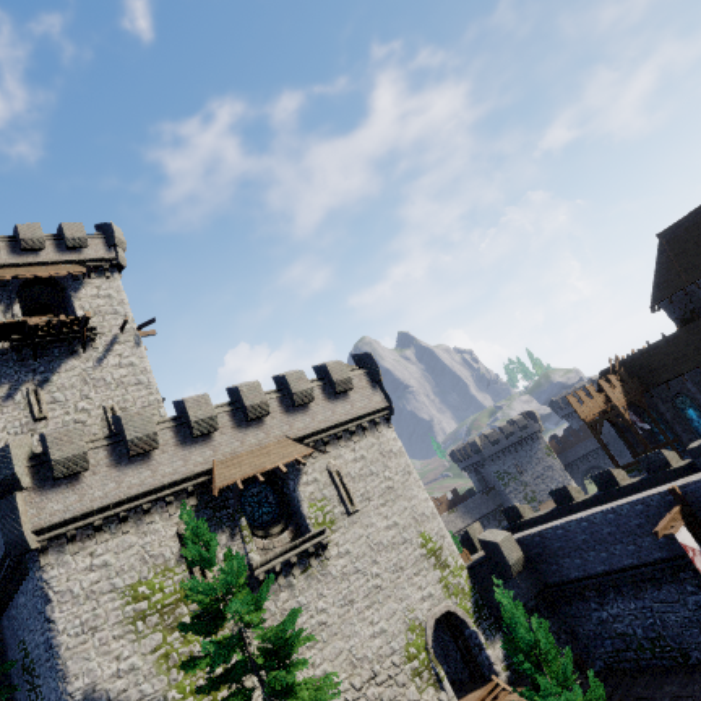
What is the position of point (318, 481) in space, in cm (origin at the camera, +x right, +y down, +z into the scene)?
(-181, 652, 2748)

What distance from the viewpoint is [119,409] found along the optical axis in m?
28.7

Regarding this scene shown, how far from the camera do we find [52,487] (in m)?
20.0

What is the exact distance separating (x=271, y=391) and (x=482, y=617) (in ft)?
51.6

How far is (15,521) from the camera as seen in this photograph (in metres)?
18.7

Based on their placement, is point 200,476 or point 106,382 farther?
point 106,382

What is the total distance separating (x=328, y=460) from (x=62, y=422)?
558 inches

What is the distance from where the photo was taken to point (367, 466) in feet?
97.4

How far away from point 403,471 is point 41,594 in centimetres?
1861

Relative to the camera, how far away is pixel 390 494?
29.7m

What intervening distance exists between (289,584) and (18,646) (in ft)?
40.2

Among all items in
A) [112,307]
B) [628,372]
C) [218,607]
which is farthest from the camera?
[628,372]

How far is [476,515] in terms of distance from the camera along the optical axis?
7721 centimetres

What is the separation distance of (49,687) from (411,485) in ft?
61.7

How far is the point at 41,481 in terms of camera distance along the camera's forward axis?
65.1 feet

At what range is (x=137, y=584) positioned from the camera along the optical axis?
20595 millimetres

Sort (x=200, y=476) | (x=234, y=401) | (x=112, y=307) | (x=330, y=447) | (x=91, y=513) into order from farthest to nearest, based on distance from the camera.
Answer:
(x=112, y=307), (x=330, y=447), (x=234, y=401), (x=200, y=476), (x=91, y=513)

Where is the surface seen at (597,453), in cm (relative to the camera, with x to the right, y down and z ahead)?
(3659, 1488, 8492)

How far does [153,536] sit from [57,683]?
5385 mm

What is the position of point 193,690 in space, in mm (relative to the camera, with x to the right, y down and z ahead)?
(-5900, 12310, 20222)

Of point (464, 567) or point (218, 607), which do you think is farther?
point (464, 567)

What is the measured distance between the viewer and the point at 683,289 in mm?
47889

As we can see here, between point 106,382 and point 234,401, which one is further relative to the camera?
point 106,382
